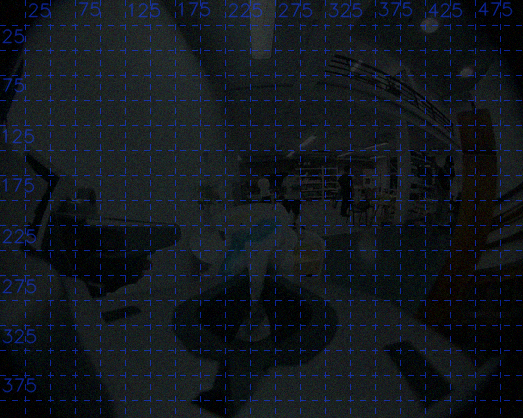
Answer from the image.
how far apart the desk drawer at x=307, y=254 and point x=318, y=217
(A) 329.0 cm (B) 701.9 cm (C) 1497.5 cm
(A)
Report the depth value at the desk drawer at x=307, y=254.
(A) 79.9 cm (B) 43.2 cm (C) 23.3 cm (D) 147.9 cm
(A)
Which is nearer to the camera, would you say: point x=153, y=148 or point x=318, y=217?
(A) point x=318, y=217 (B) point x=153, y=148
(B)
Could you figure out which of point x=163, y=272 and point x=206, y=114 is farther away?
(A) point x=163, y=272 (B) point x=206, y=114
(B)
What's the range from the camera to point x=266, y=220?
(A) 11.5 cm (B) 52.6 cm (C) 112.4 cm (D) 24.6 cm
(A)
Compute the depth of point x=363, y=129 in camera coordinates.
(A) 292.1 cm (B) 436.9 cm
(A)
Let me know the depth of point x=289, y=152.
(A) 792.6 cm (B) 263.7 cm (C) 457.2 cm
(C)
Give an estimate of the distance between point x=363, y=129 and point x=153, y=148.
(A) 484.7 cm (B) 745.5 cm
(A)
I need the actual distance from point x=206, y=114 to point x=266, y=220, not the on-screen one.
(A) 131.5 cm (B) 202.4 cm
(A)
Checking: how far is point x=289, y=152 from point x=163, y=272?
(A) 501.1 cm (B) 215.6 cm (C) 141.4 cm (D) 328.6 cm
(A)
